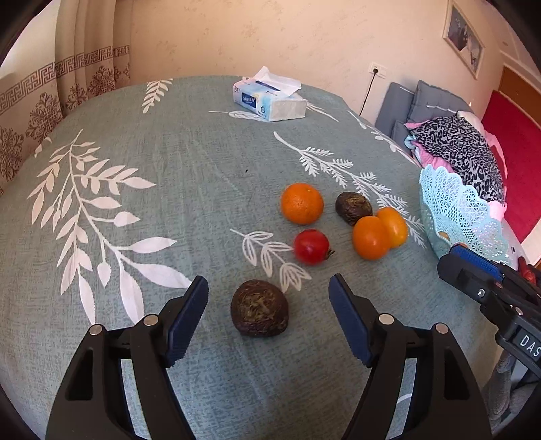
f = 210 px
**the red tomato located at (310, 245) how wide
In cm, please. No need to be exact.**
Close to 3 cm.

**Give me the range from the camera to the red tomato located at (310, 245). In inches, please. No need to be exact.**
It's 6 in away.

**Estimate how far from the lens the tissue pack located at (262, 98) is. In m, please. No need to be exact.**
It's roughly 0.31 m from the lens.

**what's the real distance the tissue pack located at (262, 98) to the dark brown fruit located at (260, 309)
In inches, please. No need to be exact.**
Approximately 13 in.

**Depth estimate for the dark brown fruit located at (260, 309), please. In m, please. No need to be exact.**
It's roughly 0.12 m from the lens.

